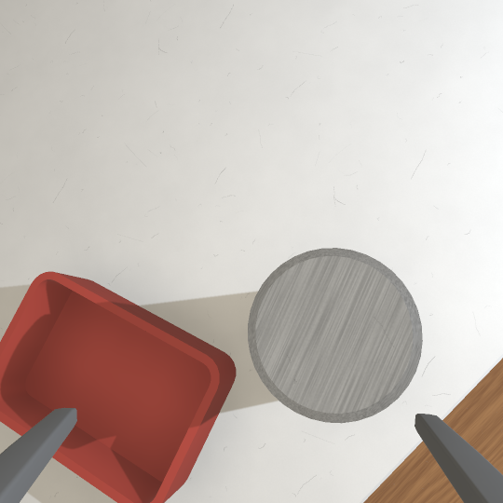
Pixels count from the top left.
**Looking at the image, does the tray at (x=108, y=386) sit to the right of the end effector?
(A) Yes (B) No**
B

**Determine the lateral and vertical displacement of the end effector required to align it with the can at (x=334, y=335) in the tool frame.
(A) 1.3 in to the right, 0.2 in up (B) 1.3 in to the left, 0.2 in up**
A

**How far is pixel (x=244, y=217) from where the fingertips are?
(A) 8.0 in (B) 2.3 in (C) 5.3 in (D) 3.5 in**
A

